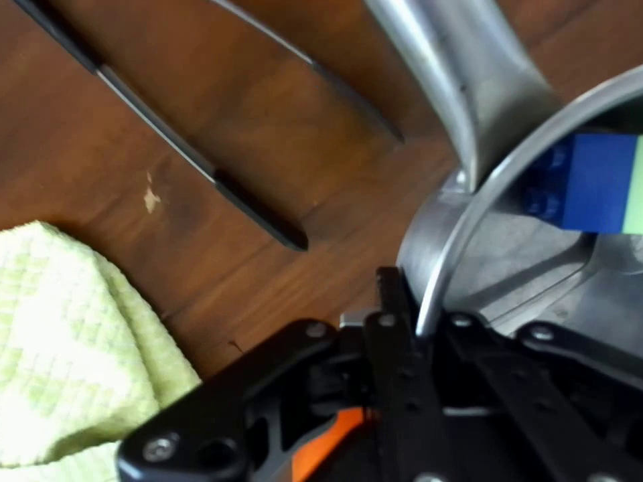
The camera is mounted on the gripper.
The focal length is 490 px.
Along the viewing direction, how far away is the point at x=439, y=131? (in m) about 0.293 m
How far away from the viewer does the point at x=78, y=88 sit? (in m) about 0.245 m
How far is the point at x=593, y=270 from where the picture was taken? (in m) about 0.194 m
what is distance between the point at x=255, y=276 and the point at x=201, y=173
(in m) about 0.076 m
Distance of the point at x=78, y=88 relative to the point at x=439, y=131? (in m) about 0.198 m
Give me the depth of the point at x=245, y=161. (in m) about 0.279 m
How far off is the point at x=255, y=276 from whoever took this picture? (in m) about 0.315 m
